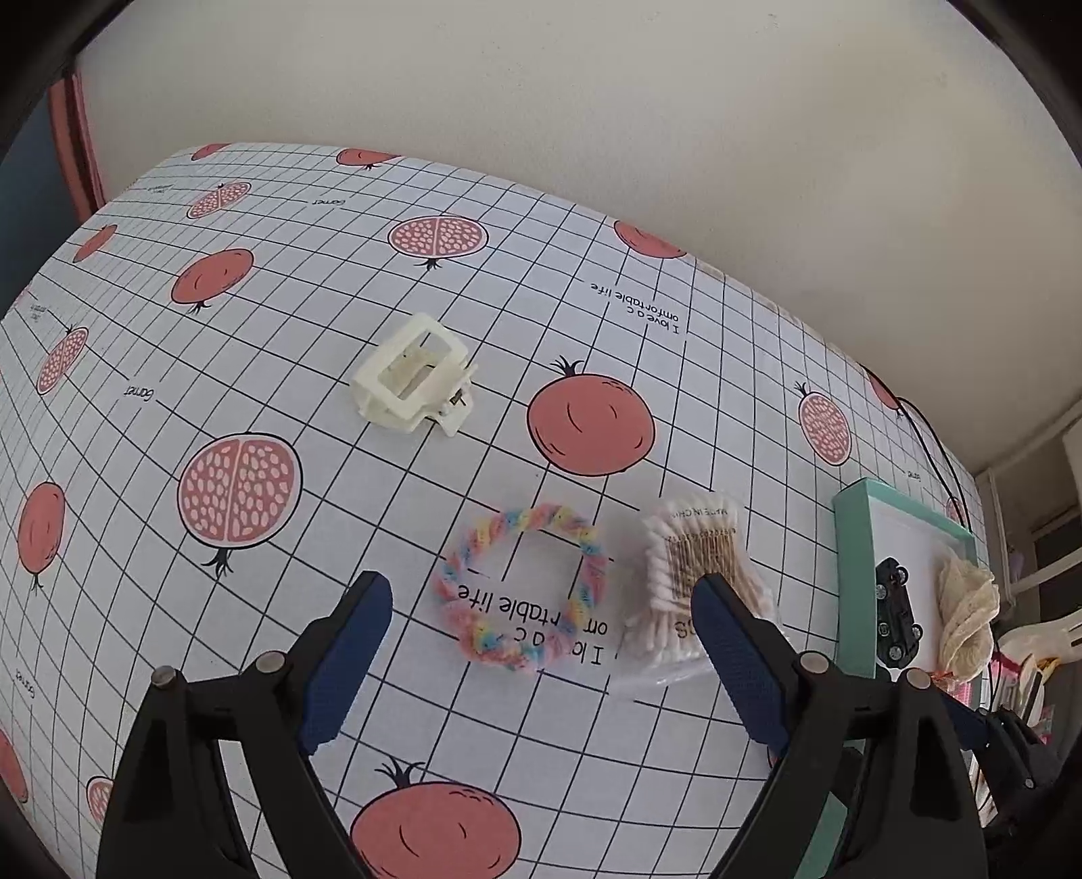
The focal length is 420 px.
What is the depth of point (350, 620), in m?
0.086
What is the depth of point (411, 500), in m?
0.177
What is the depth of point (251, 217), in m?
0.240
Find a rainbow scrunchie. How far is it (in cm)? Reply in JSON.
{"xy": [486, 645], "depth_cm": 14.1}
